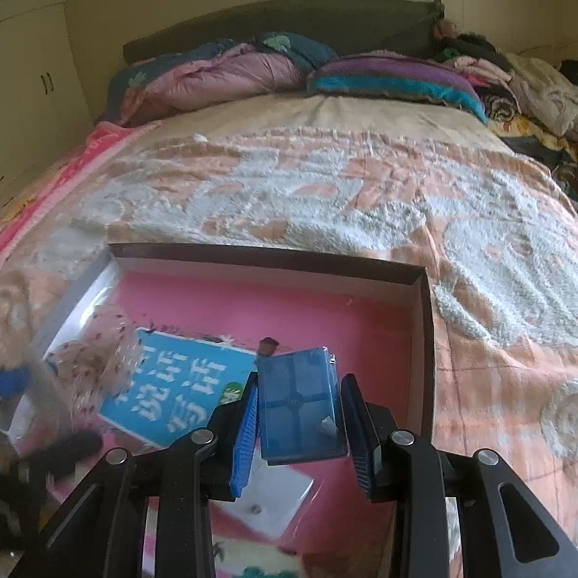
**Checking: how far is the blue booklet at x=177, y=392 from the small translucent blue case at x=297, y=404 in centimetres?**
11.5 centimetres

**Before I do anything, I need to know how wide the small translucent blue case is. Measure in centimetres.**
2.8 centimetres

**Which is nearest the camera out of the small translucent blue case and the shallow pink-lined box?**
the small translucent blue case

